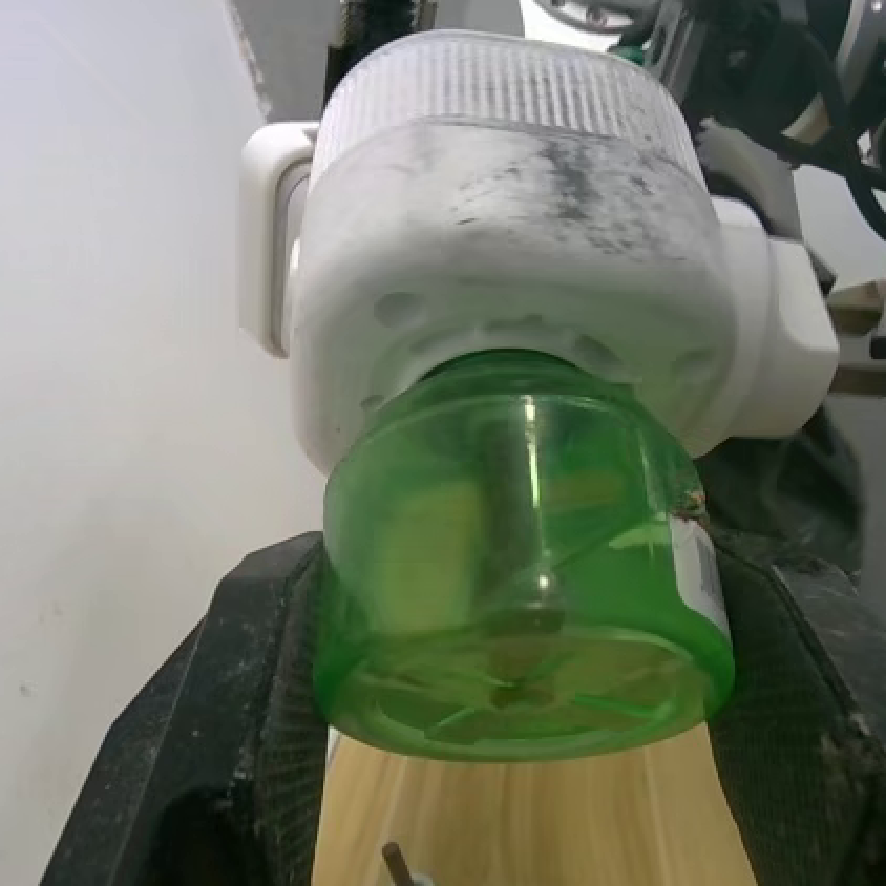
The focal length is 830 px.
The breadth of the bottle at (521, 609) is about 1.4 in.
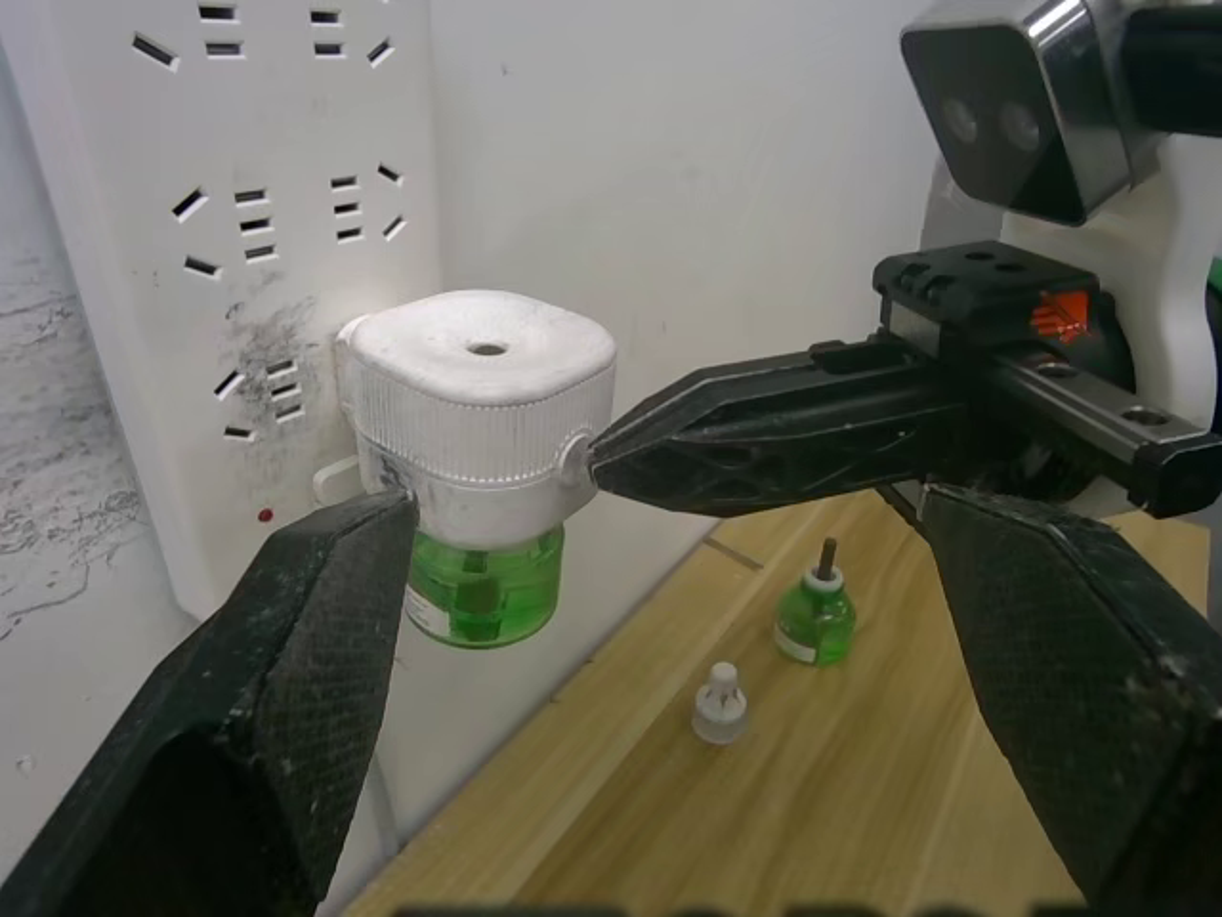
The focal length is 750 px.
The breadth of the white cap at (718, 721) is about 1.0 in.
